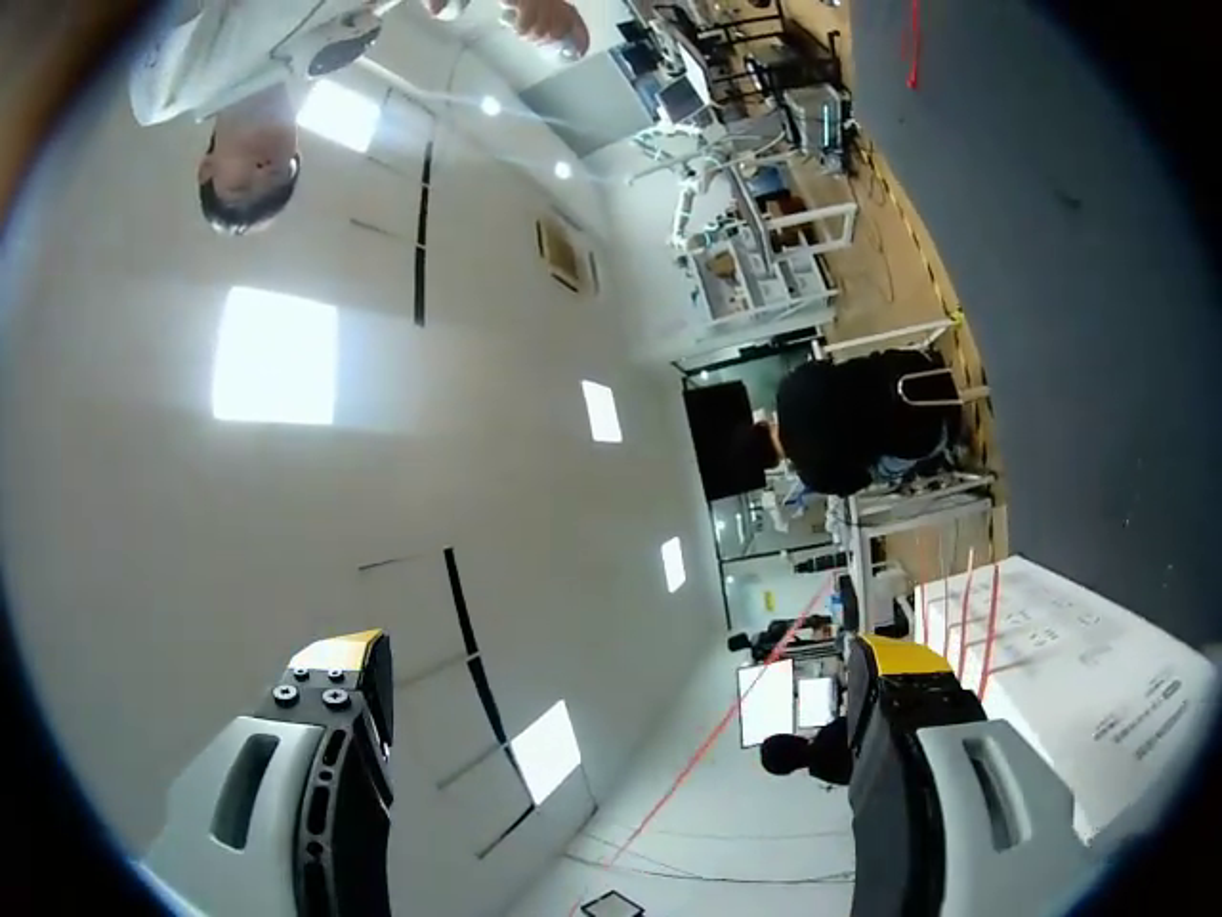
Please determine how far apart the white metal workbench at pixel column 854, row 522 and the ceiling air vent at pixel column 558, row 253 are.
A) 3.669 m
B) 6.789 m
A

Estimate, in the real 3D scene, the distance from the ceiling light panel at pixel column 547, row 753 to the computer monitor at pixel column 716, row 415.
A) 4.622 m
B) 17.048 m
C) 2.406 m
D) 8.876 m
C

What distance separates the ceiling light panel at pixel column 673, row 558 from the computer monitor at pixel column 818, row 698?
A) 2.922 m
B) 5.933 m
A

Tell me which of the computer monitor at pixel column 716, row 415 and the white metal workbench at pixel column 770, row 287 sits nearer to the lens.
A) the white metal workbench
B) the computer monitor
B

